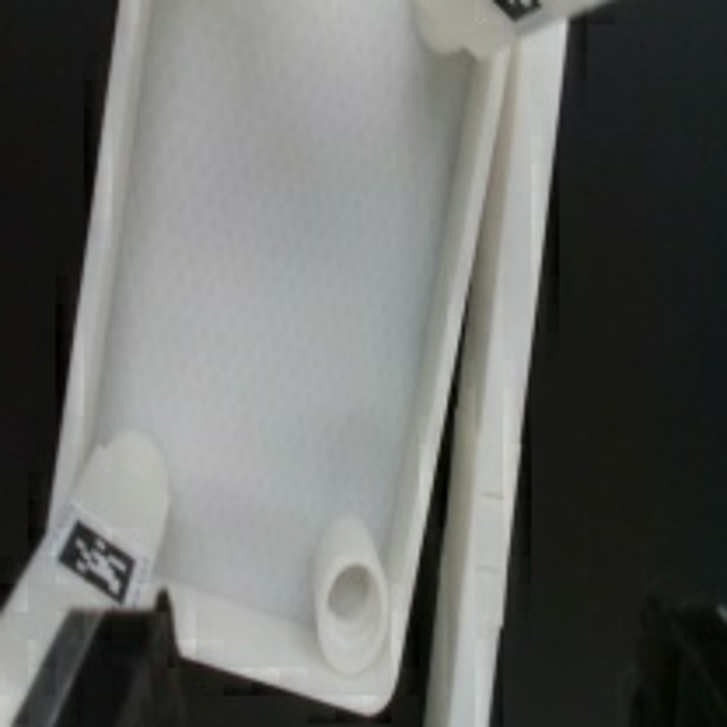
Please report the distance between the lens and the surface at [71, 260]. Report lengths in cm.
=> around 23.7 cm
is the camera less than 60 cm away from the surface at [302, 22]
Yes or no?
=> yes
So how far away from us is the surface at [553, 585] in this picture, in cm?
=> around 30.1 cm
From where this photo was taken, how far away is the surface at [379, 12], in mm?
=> around 247 mm
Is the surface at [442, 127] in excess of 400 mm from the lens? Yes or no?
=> no
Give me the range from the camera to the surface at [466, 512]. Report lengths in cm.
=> around 25.8 cm
